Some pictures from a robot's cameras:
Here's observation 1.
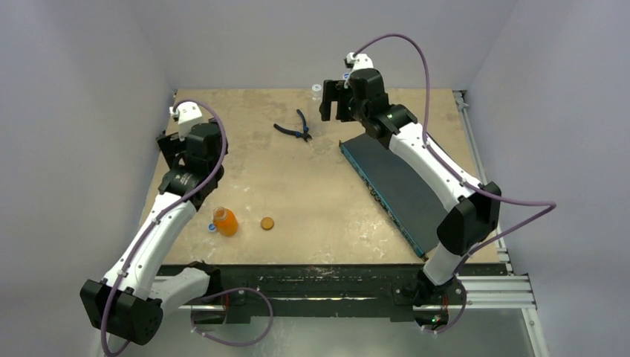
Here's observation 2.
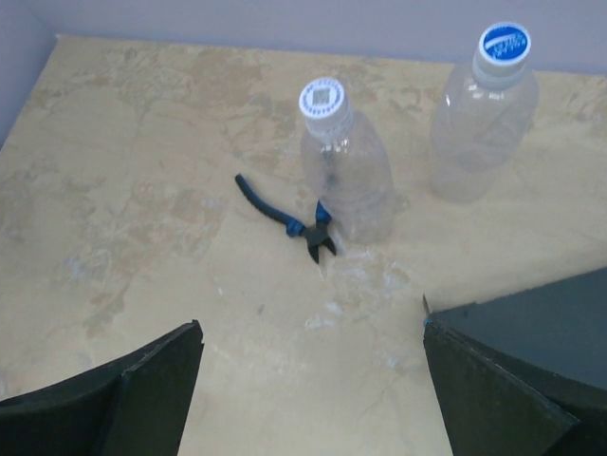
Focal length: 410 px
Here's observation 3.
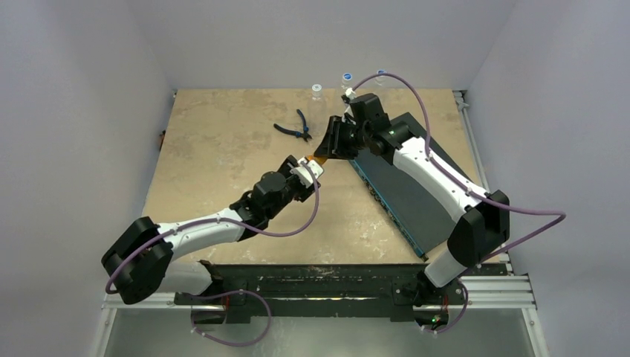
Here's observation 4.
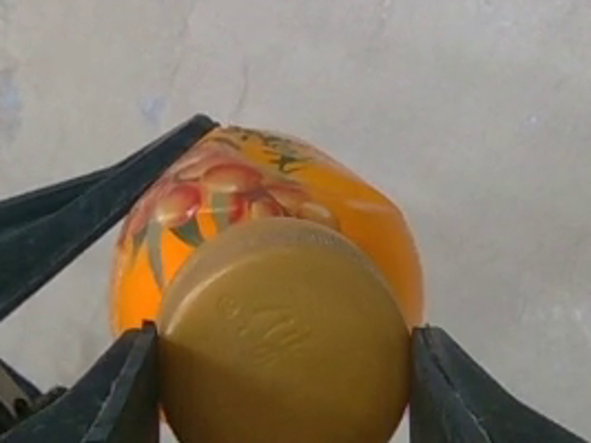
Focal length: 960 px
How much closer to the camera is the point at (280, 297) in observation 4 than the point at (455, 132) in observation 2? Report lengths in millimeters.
165 millimeters

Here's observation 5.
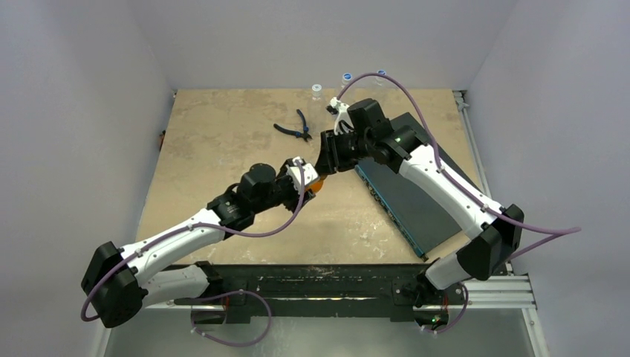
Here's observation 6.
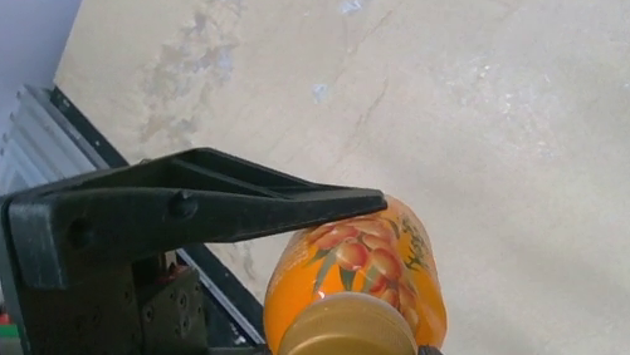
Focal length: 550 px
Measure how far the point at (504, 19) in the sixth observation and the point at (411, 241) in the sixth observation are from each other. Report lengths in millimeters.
234 millimeters

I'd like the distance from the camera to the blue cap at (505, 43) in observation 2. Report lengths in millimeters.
237 millimeters

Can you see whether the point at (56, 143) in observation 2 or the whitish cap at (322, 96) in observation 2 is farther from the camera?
The point at (56, 143) in observation 2

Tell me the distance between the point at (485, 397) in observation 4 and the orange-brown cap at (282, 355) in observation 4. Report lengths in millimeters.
37 millimeters

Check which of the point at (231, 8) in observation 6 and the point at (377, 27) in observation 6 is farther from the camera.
The point at (231, 8) in observation 6

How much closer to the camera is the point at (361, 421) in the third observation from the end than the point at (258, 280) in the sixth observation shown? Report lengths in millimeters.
337 millimeters

